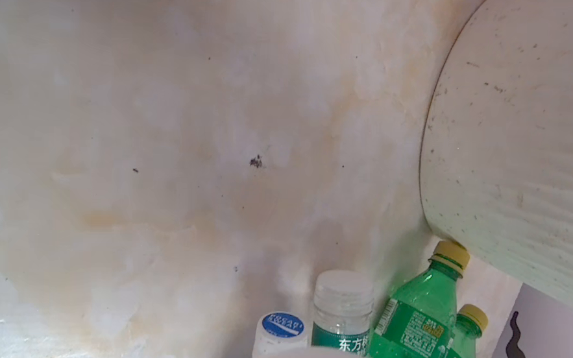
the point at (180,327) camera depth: 23.5 centimeters
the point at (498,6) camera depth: 33.5 centimeters
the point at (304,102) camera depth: 25.5 centimeters
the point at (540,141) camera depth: 27.3 centimeters
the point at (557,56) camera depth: 27.8 centimeters
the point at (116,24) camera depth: 18.0 centimeters
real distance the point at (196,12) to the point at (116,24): 3.6 centimeters
